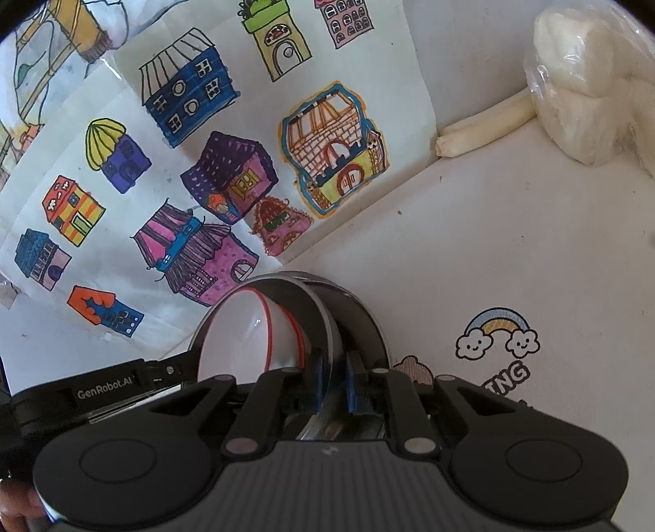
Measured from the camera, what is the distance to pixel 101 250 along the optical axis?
0.599ft

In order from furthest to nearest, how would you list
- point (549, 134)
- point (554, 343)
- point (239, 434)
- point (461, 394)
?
point (549, 134), point (554, 343), point (461, 394), point (239, 434)

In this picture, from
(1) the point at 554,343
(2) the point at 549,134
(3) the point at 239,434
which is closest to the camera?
(3) the point at 239,434

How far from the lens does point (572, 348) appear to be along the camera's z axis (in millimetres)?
152

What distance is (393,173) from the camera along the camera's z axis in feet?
0.845

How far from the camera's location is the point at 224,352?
0.159 m

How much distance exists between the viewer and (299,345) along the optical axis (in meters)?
0.137

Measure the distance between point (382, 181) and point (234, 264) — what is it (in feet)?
0.496

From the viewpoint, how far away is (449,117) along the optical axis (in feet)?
0.797

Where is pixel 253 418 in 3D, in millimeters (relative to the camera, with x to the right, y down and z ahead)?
(-18, 32, 66)

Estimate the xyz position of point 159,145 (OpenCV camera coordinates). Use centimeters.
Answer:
(-11.0, -9.0, 15.8)

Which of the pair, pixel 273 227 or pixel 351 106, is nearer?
pixel 351 106

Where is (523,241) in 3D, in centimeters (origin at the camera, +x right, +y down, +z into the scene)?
(14.8, -3.3, 19.8)

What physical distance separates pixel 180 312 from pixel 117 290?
68 millimetres

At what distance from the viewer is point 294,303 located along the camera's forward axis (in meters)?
0.162

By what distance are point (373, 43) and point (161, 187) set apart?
0.606 ft

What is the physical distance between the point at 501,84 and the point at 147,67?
12.69 inches

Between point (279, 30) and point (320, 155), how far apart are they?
10.5 centimetres

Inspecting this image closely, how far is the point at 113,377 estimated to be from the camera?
117mm

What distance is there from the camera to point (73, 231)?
159 millimetres

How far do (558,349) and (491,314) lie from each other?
0.056 meters

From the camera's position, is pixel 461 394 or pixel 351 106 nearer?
pixel 461 394

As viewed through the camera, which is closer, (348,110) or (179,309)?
(348,110)
